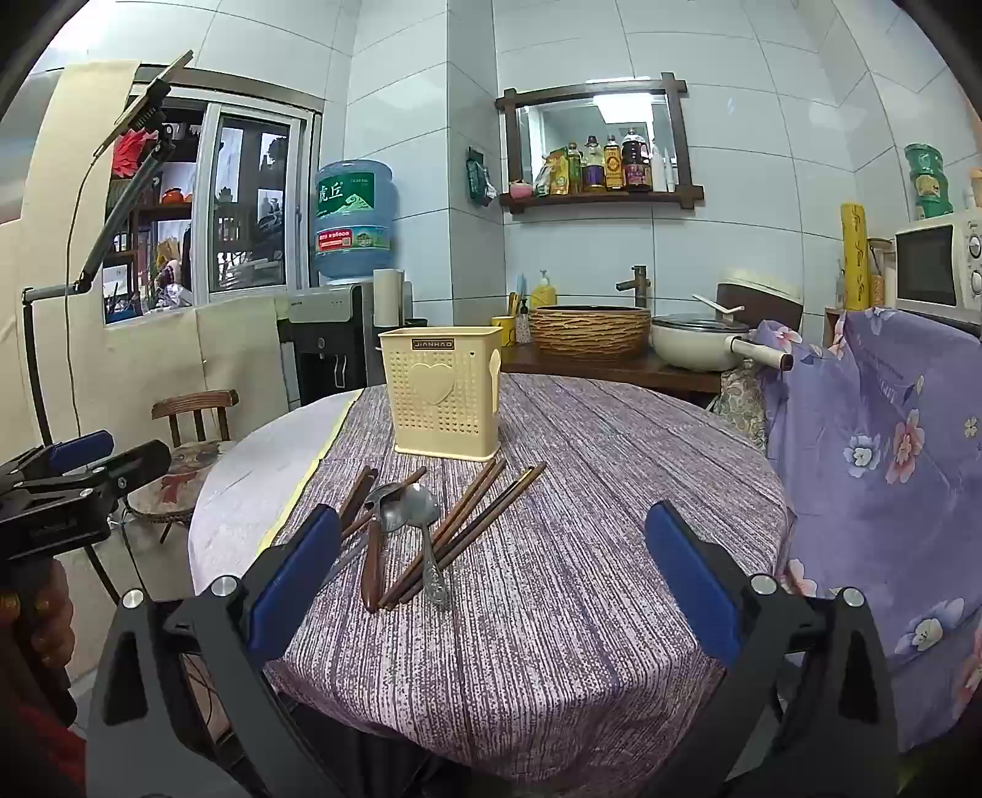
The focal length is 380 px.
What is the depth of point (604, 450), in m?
0.467
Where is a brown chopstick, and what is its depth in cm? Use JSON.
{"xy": [363, 519], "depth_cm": 31.4}
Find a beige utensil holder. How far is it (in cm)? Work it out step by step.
Pixel: (441, 372)
Endpoints: (388, 393), (498, 393)
Span in pixels = 498 - 388 = 110 px
Physical span ~ 13.7 cm
Depth = focal length * physical span / span in pixels = 380 * 13.7 / 110 = 47.3 cm
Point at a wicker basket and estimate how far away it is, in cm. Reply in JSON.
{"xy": [571, 331], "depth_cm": 99.5}
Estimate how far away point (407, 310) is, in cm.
122.2
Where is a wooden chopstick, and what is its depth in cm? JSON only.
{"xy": [506, 499], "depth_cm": 35.7}
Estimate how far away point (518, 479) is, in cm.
40.8
